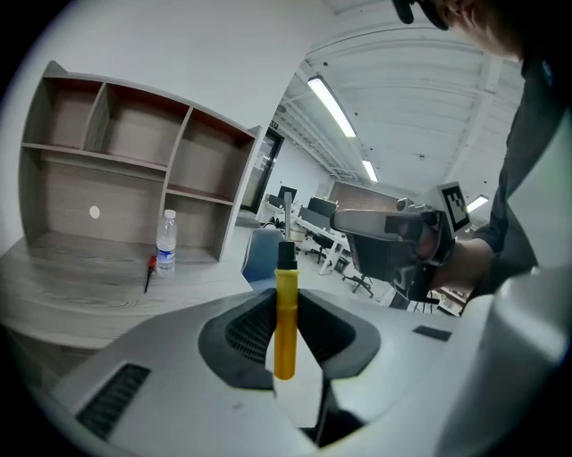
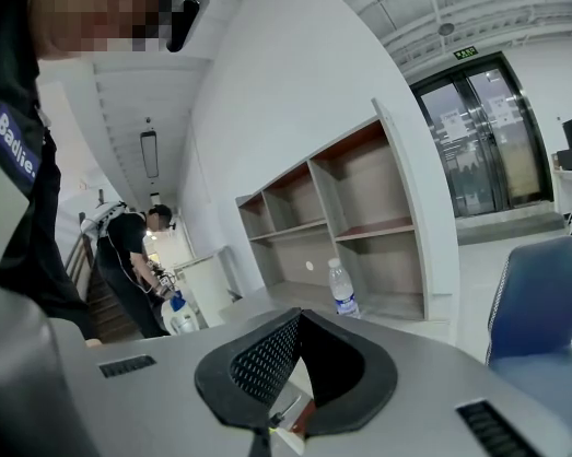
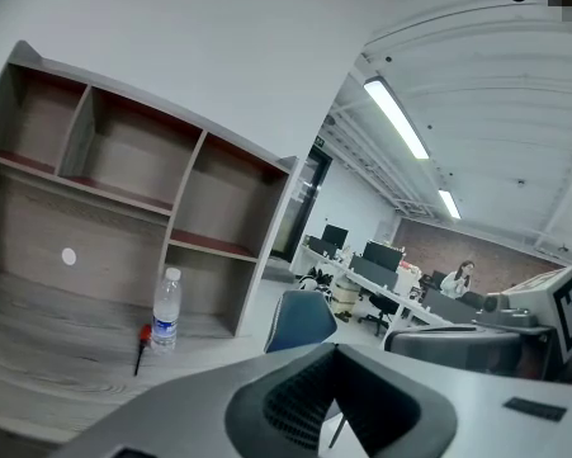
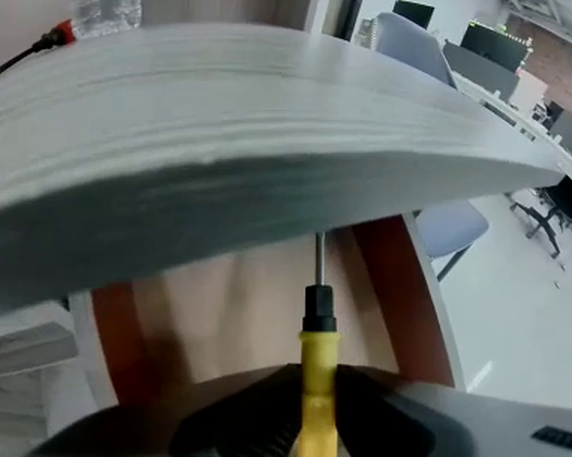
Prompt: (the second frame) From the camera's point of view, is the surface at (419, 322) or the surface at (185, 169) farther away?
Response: surface at (185, 169)

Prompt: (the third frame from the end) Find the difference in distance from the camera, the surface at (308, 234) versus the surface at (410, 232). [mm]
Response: 339

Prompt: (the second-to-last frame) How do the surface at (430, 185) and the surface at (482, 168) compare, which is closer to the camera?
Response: surface at (482, 168)

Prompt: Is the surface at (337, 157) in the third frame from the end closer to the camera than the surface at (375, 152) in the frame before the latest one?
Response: yes

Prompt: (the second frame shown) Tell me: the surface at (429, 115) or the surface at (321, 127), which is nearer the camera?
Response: surface at (321, 127)

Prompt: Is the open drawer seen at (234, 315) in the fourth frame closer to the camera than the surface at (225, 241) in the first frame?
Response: yes

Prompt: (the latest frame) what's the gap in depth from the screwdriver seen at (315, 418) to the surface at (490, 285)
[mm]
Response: 835

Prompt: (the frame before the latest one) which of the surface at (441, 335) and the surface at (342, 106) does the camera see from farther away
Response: surface at (342, 106)

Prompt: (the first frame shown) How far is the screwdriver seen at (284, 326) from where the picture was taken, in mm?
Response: 94

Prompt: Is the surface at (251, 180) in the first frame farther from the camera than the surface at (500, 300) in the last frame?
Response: yes

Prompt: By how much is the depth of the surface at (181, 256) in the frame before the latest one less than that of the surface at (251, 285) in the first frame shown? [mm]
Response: 303

